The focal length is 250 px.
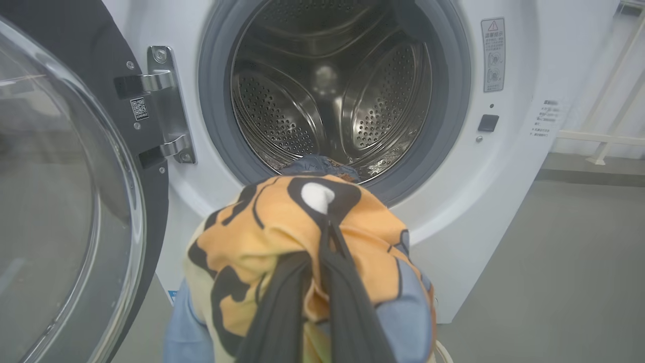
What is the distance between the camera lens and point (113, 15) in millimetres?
249

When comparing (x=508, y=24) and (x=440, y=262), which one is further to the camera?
(x=440, y=262)

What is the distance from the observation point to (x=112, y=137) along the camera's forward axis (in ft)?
0.78

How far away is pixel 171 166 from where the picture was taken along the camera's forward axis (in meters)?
0.36

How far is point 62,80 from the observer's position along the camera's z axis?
0.616 feet

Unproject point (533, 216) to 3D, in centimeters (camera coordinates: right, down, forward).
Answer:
(87.9, 9.9, 98.9)

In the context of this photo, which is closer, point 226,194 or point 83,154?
point 83,154

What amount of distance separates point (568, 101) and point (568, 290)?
691 millimetres

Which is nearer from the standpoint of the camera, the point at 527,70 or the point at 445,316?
the point at 527,70

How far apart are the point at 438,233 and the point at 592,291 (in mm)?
697

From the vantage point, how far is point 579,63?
10.18 inches

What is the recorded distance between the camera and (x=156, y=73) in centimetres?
28.7

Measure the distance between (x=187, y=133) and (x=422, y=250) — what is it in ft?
1.36

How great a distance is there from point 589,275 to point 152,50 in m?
1.22

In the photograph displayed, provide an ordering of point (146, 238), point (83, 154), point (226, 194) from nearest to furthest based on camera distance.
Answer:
1. point (83, 154)
2. point (146, 238)
3. point (226, 194)

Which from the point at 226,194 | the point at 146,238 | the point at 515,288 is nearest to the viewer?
the point at 146,238

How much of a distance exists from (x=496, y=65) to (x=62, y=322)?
539 millimetres

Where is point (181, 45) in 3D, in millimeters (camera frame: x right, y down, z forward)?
(-170, -178, 285)

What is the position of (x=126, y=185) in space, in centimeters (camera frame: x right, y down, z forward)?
(-21.5, -0.8, 25.9)

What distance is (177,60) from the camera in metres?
0.29

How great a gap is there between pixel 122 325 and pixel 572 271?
1.13 meters

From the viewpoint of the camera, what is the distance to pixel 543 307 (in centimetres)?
62.0

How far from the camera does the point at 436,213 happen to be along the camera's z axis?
39.0 centimetres
